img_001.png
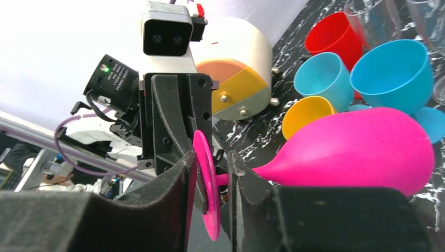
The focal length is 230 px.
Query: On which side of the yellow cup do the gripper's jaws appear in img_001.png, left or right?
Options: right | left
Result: left
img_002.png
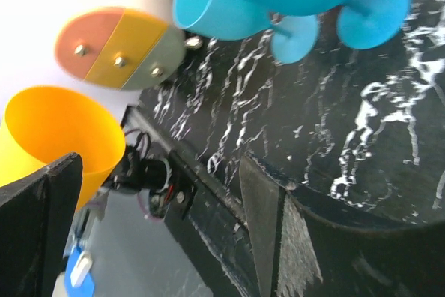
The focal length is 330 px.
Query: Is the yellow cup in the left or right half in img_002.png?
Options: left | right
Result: left
